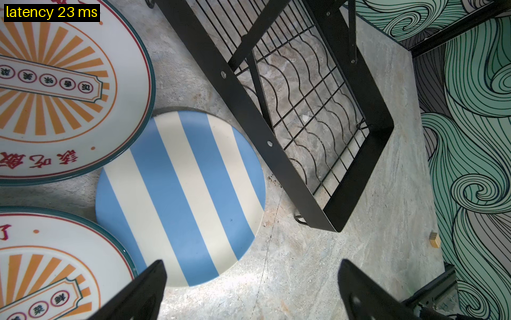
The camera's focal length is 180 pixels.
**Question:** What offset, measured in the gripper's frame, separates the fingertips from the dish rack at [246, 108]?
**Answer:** 0.4 cm left, 4.6 cm up, 16.5 cm forward

